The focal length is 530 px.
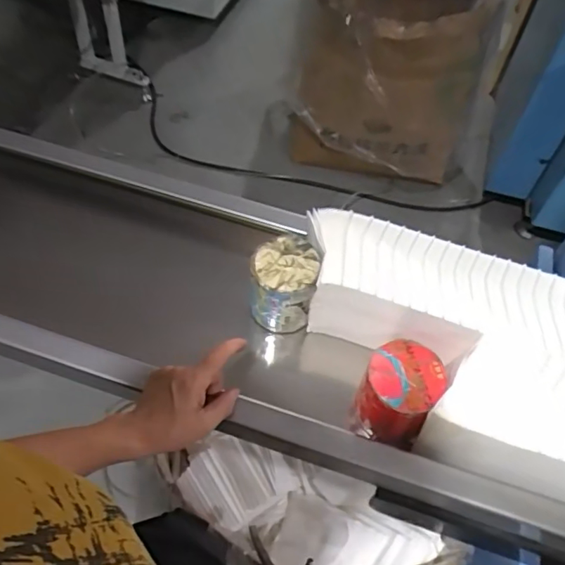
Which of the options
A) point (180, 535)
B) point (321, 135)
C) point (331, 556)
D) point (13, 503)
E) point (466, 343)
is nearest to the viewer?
point (13, 503)

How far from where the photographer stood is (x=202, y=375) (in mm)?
512

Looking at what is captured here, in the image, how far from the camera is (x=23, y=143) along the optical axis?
761 mm

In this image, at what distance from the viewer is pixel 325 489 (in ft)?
2.857

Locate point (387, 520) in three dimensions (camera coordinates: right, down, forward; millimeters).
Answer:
(164, 372, 824)

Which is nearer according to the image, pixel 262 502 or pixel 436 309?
pixel 436 309

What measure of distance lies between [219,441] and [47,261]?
426 millimetres

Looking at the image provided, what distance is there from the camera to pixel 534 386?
537mm

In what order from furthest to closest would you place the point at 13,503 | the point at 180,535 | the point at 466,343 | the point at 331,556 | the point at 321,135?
1. the point at 321,135
2. the point at 331,556
3. the point at 466,343
4. the point at 180,535
5. the point at 13,503

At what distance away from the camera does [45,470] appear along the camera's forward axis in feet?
1.011

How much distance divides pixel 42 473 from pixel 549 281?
1.817 ft

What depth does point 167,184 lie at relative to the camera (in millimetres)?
724

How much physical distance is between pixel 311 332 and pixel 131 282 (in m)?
0.375

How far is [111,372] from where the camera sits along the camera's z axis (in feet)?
1.885

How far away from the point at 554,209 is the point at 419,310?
4.489 feet

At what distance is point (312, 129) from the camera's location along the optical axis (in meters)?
1.903

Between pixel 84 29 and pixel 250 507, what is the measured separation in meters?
1.857

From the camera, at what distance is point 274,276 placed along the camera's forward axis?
60.9cm

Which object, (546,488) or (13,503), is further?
(546,488)

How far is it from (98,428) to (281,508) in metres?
0.470

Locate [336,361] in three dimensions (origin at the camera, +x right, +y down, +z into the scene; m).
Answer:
(0.072, 0.105, 0.700)

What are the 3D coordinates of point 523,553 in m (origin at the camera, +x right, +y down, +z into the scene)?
(0.270, 0.303, 0.589)

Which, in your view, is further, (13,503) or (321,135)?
(321,135)
